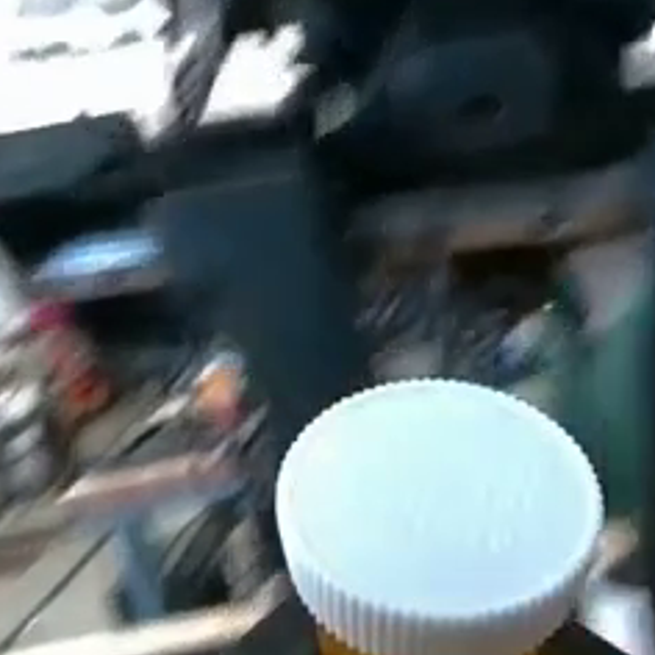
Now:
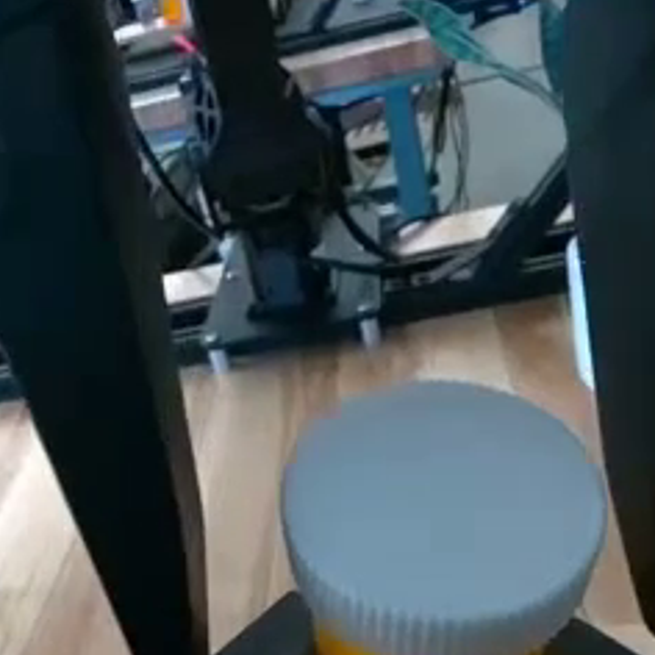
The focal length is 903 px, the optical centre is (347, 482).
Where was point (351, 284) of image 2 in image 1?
hidden
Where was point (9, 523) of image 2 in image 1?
out of view
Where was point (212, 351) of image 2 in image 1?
out of view
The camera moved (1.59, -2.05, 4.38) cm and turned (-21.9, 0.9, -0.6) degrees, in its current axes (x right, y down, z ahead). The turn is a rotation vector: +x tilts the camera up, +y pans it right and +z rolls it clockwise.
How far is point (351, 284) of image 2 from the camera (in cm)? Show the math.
Match in image 1: hidden, so can't triangulate
Estimated depth ≈ 63.5 cm
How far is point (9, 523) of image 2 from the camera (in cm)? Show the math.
Match in image 1: out of view, so can't triangulate
Estimated depth ≈ 54.0 cm
